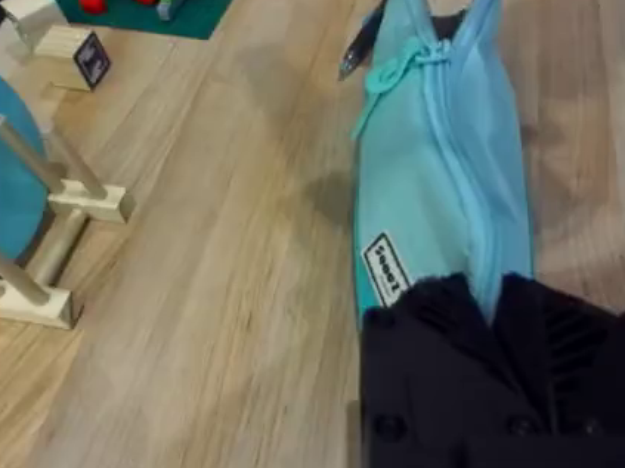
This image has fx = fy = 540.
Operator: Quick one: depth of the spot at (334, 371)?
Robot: Approximately 25.9 cm.
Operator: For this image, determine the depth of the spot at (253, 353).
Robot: Approximately 26.8 cm.
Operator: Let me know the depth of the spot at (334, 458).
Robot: Approximately 23.7 cm.
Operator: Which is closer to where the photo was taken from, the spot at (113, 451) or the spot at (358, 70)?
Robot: The spot at (113, 451).
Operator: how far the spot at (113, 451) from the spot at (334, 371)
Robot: Approximately 10.6 cm.
